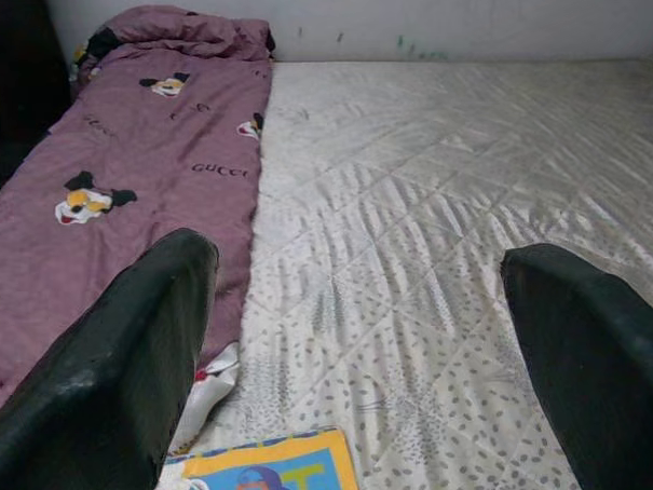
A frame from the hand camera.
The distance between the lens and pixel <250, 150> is 0.82 m.
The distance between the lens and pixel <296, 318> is 0.54 m.
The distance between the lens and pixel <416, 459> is 0.42 m.
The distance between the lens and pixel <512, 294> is 0.10 m.
